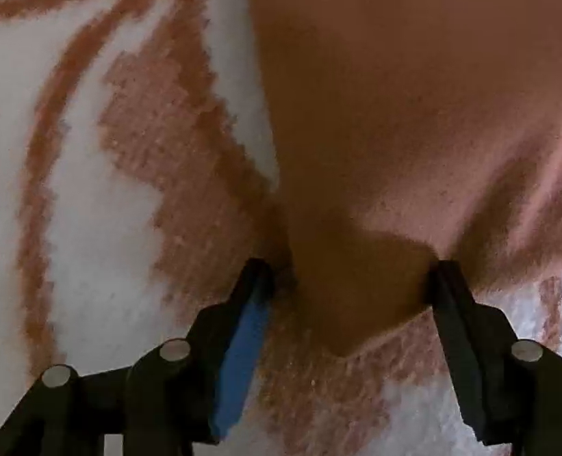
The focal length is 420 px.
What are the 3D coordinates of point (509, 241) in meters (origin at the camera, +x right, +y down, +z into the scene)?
(0.071, 0.006, 0.119)

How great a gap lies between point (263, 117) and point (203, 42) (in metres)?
0.035

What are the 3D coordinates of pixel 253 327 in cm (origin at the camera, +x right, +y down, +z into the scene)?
(-0.7, 2.5, 10.5)

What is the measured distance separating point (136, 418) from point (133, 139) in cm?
8.8

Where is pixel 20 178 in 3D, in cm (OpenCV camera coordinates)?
(-8.6, -1.2, 12.0)

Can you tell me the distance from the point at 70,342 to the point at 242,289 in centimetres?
6.1

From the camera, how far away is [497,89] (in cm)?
11.3

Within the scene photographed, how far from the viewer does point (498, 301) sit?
0.459ft

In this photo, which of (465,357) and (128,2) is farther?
(128,2)

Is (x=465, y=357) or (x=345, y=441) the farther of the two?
(x=345, y=441)

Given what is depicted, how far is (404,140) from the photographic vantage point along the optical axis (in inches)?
4.42

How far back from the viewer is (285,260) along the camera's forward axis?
0.432 ft

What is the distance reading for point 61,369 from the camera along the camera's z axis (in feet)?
0.267

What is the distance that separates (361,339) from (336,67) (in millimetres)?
79

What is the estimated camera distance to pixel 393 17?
11.6cm

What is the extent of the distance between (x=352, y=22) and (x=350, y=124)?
3.4cm

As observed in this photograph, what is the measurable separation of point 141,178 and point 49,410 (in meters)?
0.078

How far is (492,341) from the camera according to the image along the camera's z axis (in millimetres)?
81

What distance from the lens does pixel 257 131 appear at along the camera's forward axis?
0.446ft

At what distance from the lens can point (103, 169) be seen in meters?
0.125

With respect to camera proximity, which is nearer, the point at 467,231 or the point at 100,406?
the point at 100,406
